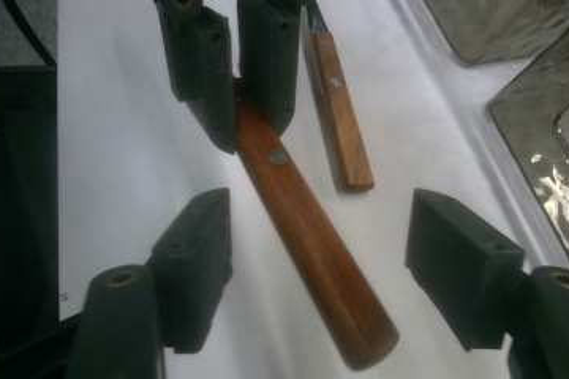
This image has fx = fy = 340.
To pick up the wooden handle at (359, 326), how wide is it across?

About 1.4 cm.

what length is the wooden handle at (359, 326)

About 7.8 cm.

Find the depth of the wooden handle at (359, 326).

About 8.3 cm.

